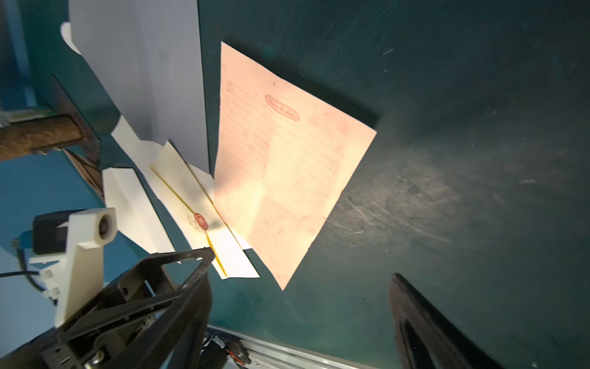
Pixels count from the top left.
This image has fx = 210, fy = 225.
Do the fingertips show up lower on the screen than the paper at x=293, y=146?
Yes.
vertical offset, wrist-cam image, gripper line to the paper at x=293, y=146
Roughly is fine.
0.03 m up.
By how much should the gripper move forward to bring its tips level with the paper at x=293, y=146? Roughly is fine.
0.11 m.
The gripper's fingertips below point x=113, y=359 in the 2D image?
No.
